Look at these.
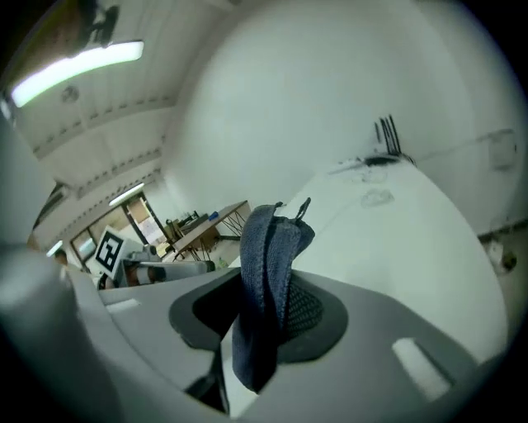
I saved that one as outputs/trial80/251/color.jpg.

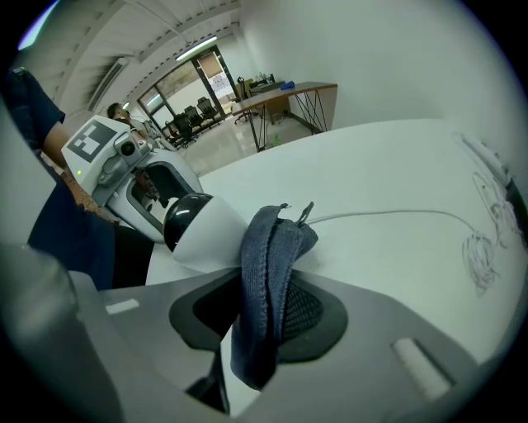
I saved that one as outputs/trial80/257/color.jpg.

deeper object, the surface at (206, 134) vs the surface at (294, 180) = surface at (206, 134)
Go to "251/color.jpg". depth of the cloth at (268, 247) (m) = 0.09
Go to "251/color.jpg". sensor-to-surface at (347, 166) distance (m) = 0.65
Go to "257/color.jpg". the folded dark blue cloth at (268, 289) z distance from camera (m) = 0.08
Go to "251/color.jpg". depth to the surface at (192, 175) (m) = 1.99
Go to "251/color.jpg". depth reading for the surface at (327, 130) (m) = 0.71
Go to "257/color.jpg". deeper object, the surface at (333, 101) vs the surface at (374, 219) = surface at (333, 101)
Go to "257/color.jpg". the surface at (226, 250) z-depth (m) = 0.10
